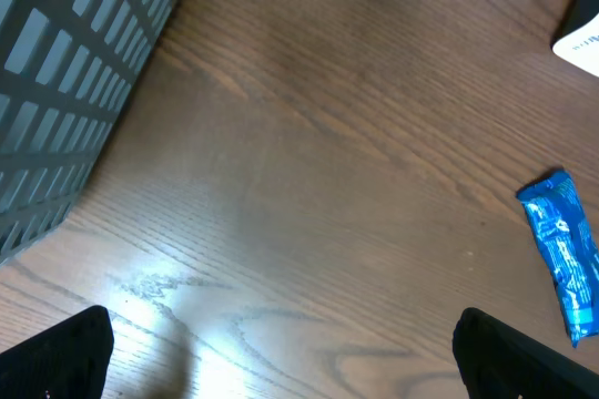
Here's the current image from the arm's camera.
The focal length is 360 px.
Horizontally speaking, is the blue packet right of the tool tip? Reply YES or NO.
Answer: YES
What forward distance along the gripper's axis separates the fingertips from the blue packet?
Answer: 0.260 meters
